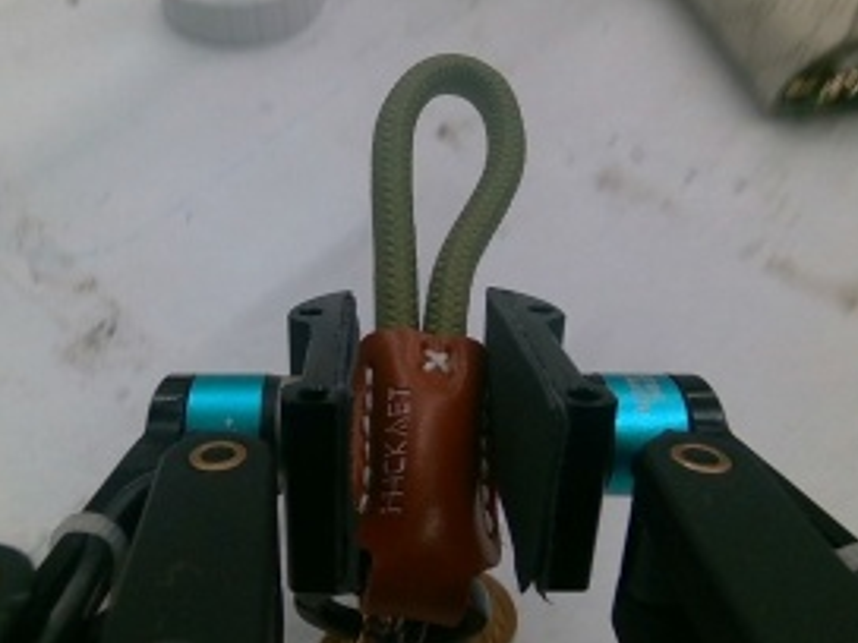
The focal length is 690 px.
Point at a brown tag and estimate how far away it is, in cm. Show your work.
Location: (421, 483)
Endpoints: (415, 331), (432, 621)
Size in the image = sqrt((432 - 415)**2 + (621 - 331)**2) = 290 px
Real size ~ 4.0 cm
Depth = focal length * real size / size in the image = 690 * 4.0 / 290 = 9.5 cm
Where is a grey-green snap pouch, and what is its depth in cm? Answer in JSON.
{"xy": [834, 36], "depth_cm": 19.4}
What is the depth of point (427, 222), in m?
0.190
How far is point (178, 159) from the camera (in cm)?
20.5
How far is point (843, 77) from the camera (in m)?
0.203
